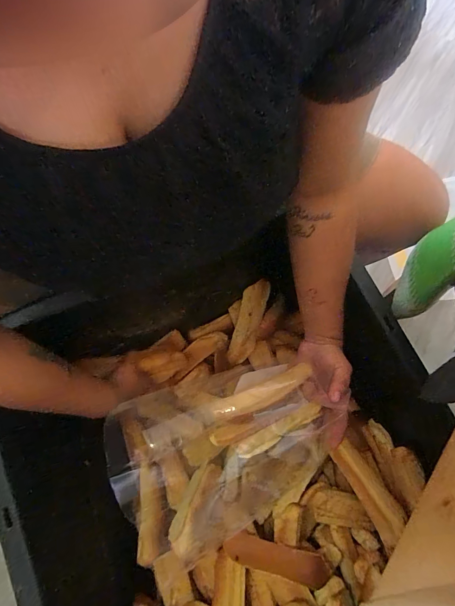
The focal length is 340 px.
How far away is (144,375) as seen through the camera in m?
0.516

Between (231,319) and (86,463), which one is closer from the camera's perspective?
(86,463)

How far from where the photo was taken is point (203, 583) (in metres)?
0.454

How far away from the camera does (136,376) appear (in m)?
0.507

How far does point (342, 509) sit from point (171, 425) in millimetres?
304

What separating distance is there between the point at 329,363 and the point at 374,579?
268 millimetres

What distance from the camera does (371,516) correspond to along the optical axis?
1.391ft

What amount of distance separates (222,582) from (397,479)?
268mm

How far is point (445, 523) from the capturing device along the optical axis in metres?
0.157

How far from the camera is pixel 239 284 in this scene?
55.5cm

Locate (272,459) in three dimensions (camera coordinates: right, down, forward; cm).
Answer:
(7.5, 26.1, 54.7)

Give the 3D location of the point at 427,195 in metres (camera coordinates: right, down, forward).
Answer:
(0.294, -0.156, 0.493)

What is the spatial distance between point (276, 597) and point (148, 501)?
223mm

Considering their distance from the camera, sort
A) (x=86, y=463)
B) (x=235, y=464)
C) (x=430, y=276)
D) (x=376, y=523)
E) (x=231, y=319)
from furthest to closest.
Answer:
(x=231, y=319), (x=235, y=464), (x=86, y=463), (x=376, y=523), (x=430, y=276)

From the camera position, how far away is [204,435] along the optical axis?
22.61 inches

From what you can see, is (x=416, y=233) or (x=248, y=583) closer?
(x=248, y=583)

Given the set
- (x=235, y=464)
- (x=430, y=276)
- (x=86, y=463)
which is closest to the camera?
(x=430, y=276)

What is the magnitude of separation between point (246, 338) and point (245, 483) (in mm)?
232

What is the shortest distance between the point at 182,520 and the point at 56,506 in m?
0.170

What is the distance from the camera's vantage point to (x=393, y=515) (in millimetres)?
401

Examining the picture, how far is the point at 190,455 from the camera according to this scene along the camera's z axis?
1.824 ft

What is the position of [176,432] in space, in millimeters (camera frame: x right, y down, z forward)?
(-87, 226, 586)

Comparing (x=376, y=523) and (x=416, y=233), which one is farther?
(x=416, y=233)
